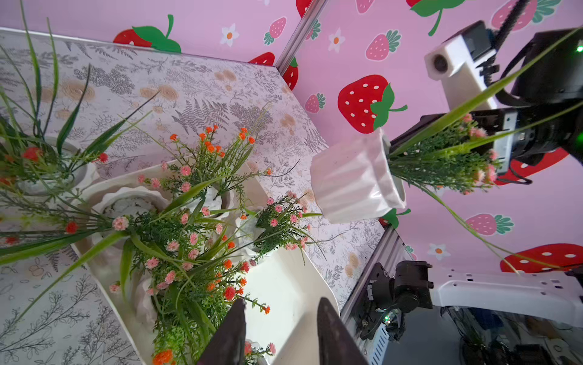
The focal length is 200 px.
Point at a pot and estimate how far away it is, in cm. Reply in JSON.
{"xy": [357, 189], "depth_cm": 20.9}
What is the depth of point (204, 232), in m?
0.22
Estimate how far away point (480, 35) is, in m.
0.19
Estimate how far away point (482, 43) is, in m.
0.19
